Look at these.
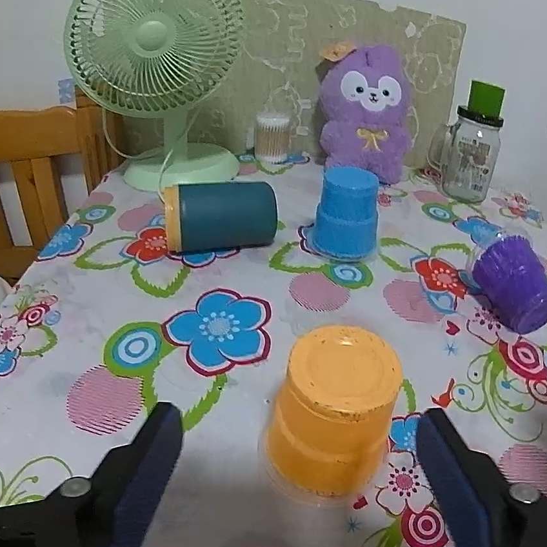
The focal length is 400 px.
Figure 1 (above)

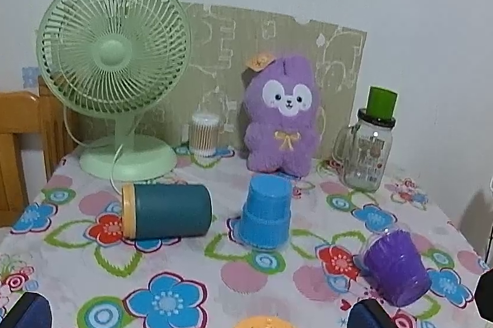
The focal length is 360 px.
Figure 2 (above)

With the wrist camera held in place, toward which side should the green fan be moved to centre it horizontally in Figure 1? right
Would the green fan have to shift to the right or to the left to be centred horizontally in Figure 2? right
